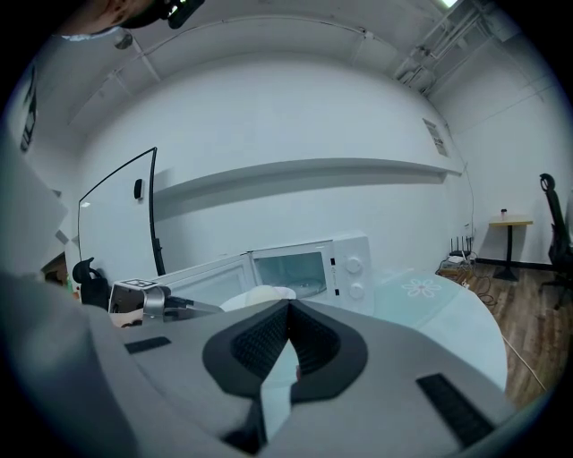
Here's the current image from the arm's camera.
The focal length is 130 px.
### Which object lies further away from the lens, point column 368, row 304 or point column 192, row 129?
Point column 192, row 129.

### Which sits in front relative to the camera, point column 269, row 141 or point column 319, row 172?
Point column 269, row 141.

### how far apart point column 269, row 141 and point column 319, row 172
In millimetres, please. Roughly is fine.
430 millimeters.

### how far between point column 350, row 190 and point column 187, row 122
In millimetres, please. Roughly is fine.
1355 millimeters.

